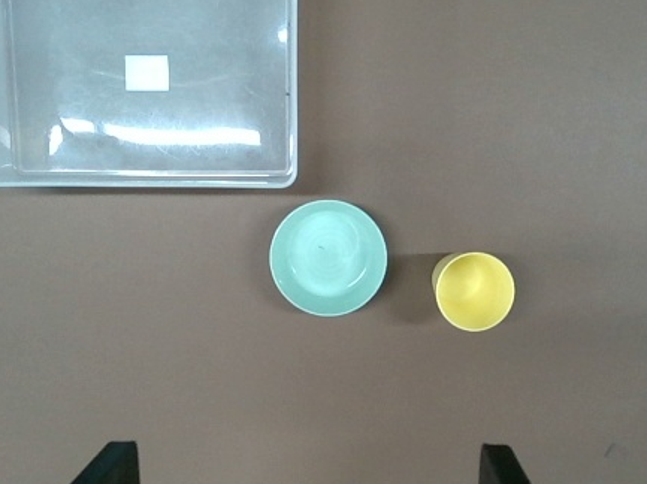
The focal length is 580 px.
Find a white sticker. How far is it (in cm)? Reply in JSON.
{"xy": [147, 70], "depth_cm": 60.4}
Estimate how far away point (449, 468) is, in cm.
66.8
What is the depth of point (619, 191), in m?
0.630
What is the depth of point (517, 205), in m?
0.630
